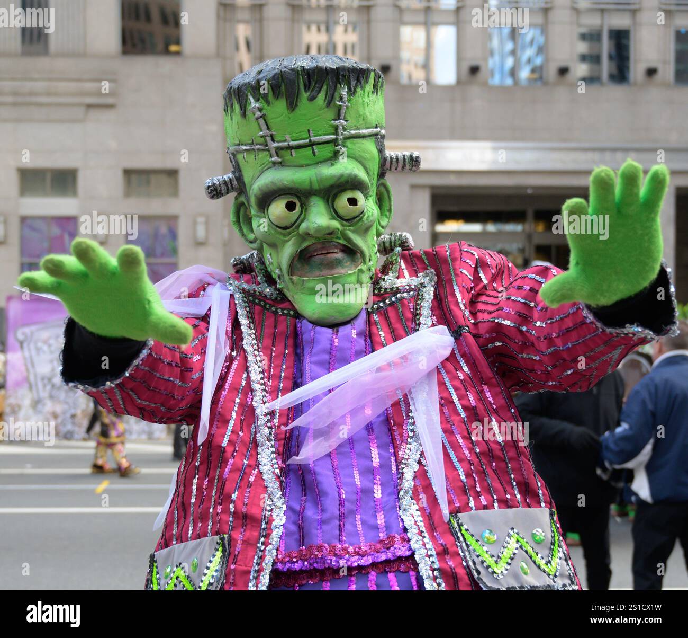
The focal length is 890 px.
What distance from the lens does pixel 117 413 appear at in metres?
2.18

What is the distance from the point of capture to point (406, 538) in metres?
2.03

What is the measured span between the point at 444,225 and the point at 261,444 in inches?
750

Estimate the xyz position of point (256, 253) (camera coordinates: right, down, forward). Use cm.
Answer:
(-25, -18, 249)

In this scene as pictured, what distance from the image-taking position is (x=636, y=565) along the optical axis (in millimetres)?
4777

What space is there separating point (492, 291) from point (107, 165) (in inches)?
650

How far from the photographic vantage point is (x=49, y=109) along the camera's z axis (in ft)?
58.3

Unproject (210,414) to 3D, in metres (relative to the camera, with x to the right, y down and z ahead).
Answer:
(-0.33, 0.23, 2.19)

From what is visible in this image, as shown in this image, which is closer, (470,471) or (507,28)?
(470,471)

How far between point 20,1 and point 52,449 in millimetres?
9793

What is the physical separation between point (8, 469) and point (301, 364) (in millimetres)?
10278

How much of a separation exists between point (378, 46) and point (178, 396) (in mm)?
16854

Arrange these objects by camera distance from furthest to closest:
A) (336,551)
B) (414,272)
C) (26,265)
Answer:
1. (26,265)
2. (414,272)
3. (336,551)

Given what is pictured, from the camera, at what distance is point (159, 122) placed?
58.6 ft

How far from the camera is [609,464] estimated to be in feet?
16.0

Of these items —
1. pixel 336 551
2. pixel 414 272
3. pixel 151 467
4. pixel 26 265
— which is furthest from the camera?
pixel 26 265

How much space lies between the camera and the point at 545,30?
1825 cm

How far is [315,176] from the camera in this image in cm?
223

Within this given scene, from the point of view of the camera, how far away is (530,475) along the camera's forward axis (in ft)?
7.09

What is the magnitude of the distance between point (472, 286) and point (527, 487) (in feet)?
1.80

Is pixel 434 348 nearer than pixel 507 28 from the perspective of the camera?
Yes

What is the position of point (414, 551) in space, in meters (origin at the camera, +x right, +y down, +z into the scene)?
(0.16, 0.53, 2.01)

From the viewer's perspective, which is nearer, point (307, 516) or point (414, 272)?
point (307, 516)
